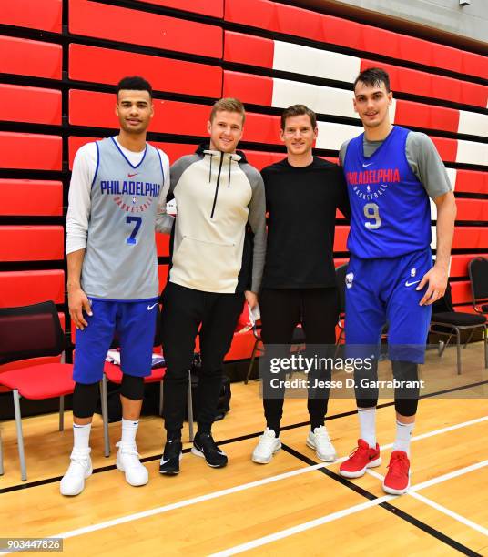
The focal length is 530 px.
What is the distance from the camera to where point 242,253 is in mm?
2768

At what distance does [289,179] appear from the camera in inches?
108

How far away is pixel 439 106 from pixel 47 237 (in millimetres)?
4212

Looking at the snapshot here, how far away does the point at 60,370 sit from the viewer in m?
3.01

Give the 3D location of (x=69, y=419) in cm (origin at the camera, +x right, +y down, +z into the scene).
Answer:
(-114, 92, 350)

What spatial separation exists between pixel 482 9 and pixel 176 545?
5.85 m

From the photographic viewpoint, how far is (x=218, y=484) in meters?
2.65

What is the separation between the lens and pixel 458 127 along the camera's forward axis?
570 centimetres

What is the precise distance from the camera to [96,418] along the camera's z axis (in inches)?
138

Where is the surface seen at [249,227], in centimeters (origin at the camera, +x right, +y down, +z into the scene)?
(3, -27, 282)

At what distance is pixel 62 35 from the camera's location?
137 inches

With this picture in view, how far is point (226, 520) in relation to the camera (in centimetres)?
233

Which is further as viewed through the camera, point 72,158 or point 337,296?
point 72,158

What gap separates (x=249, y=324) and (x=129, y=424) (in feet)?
3.46

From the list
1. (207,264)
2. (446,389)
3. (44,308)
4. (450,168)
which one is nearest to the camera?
(207,264)

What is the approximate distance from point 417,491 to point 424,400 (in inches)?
59.9

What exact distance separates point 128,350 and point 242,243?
2.59 ft

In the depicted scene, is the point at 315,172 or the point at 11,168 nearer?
the point at 315,172

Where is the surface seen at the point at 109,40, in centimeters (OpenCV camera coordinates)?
(-91, -162, 363)

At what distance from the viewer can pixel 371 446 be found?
2.84 metres

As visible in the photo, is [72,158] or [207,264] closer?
[207,264]

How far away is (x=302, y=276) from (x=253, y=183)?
21.0 inches

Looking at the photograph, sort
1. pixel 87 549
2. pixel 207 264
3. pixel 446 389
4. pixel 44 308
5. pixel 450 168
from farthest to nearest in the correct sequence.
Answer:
pixel 450 168 > pixel 446 389 > pixel 44 308 > pixel 207 264 > pixel 87 549
